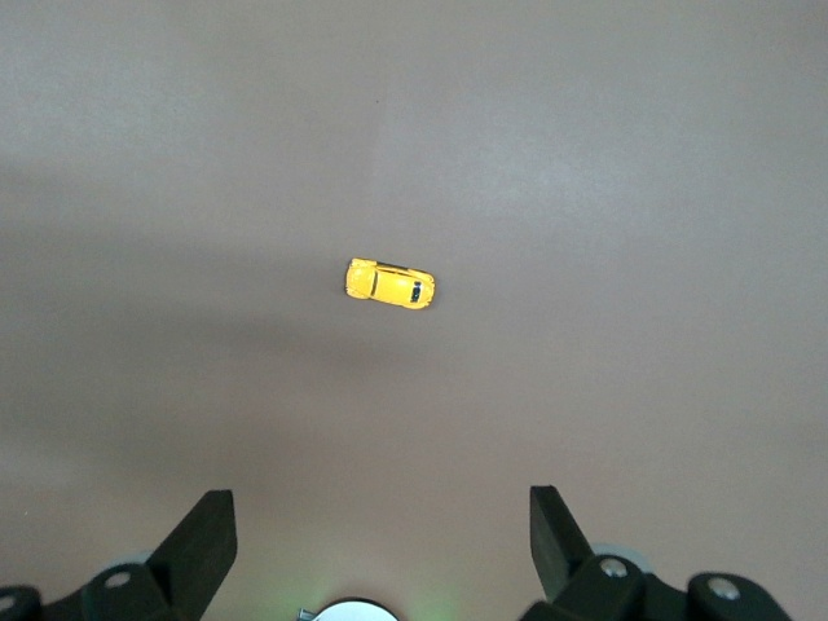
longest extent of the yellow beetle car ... 11 cm
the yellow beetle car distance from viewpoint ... 58 cm
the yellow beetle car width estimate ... 4 cm
